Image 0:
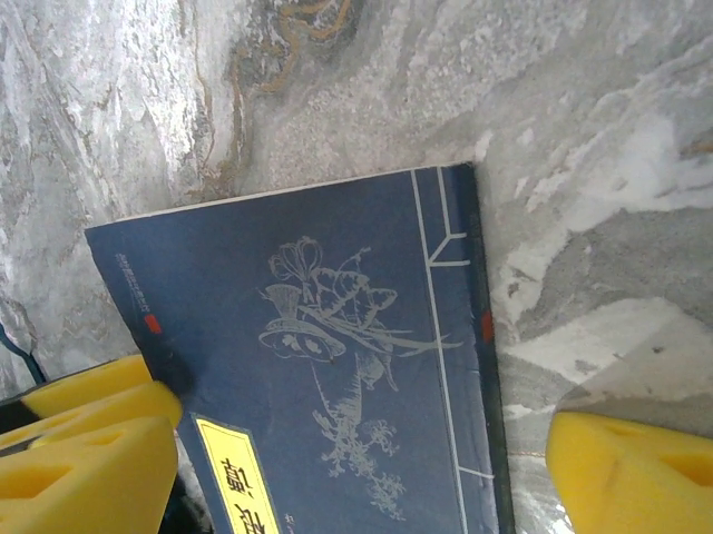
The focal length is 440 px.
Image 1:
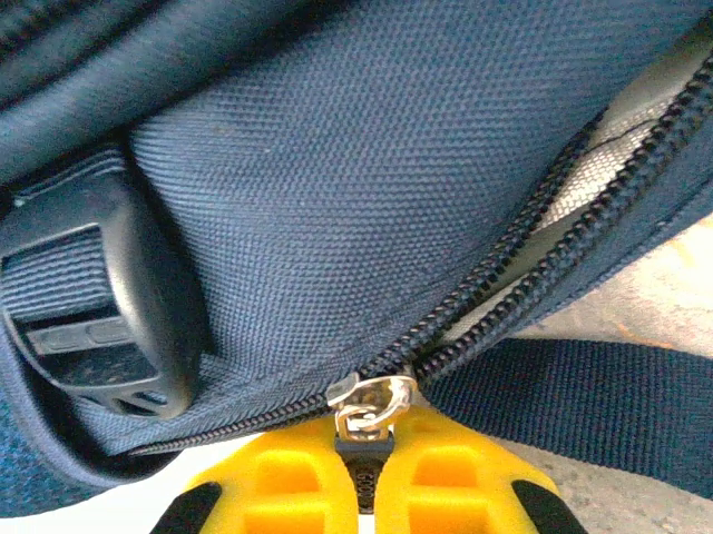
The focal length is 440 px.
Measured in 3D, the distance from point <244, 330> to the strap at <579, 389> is 7.3 cm.
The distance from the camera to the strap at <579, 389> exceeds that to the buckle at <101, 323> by 3.0 cm.
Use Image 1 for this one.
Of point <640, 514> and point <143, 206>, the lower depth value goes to point <143, 206>.
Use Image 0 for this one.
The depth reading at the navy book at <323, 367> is 11.3 cm.
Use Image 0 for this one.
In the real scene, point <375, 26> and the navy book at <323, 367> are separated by 8.0 cm, point to point.
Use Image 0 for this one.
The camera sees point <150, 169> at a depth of 16.3 cm.
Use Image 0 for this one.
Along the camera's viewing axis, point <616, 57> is 6.6 cm out.
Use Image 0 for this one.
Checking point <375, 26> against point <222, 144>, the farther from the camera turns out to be point <222, 144>.
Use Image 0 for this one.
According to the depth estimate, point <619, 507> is 7.1 cm from the camera.
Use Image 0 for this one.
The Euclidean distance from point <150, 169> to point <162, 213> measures 4.7 cm.
